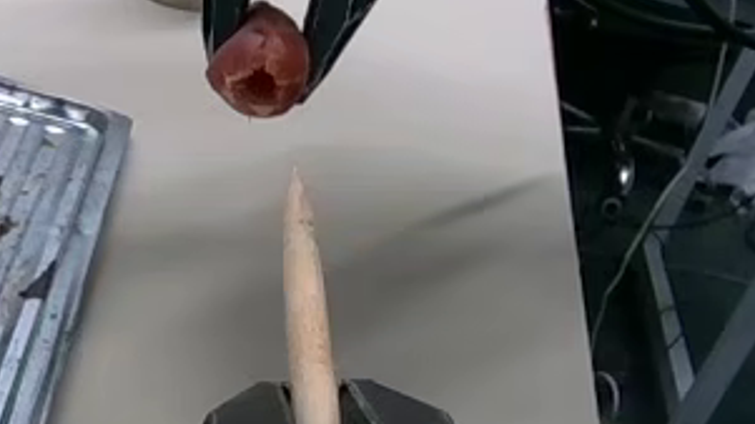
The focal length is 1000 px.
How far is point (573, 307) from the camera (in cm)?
31.8
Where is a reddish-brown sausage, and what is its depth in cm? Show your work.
Pixel: (257, 74)
Edges: (232, 107), (297, 27)
Apparent size = √((297 - 232)² + (107 - 27)²) = 103 px
Real size ≈ 2.4 cm
Distance from the camera = focal length × real size / apparent size = 1000 × 2.4 / 103 = 23.3 cm
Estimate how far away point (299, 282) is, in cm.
12.9
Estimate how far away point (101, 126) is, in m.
0.35
